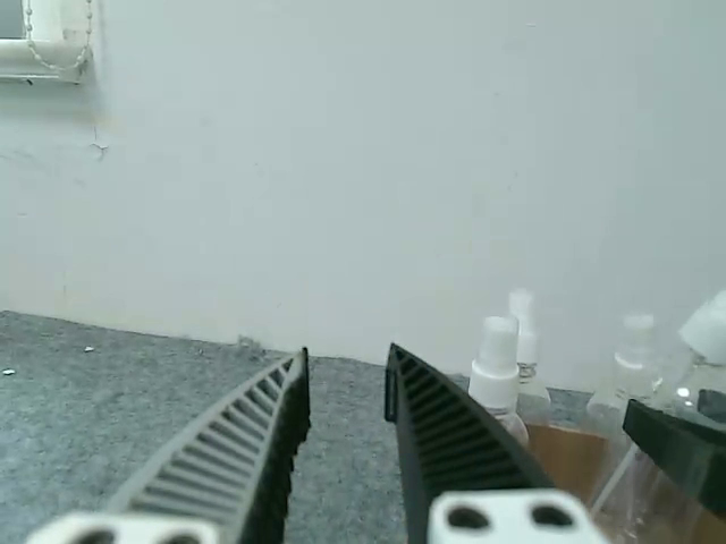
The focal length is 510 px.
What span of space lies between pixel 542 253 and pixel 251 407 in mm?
397

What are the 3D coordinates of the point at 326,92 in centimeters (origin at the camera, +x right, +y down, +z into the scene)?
(-3.1, -15.9, 44.8)

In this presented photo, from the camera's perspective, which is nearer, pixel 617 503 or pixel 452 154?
pixel 617 503

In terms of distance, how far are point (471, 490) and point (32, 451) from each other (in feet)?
1.27

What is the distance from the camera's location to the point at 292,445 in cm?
10.9

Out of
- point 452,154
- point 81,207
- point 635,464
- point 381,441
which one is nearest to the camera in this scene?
point 635,464

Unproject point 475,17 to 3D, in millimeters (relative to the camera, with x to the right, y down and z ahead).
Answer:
(92, -206, 412)

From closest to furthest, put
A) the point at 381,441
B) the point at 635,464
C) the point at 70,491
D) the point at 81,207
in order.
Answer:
the point at 635,464 < the point at 70,491 < the point at 381,441 < the point at 81,207

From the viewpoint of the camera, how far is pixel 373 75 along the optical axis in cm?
43.7

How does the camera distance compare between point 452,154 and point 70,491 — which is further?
point 452,154

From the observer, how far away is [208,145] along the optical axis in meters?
0.48

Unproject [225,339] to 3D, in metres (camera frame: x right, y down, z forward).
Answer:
(-0.142, 0.068, 0.532)

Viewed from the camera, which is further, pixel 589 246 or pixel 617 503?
pixel 589 246

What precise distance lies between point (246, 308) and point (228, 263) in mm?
50

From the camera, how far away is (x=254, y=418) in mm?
101

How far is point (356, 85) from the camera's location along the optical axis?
0.44 meters

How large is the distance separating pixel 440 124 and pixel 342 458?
0.28 metres

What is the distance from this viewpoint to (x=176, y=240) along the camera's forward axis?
0.51 m

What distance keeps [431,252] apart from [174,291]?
0.27 m

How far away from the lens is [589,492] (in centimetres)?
32.9

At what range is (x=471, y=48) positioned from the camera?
1.374 ft

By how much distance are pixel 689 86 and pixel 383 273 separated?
0.946ft

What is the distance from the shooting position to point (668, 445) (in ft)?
0.63
